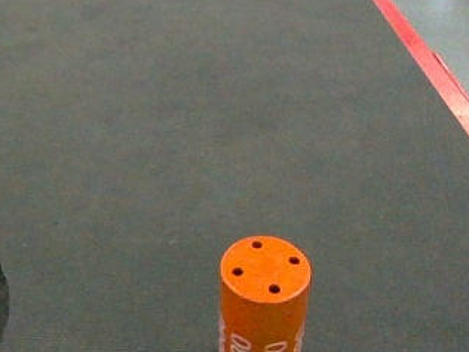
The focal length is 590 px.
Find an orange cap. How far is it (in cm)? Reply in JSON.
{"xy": [264, 272], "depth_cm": 28.5}
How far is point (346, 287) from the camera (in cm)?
37.9
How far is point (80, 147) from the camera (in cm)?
53.6
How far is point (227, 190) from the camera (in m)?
0.47
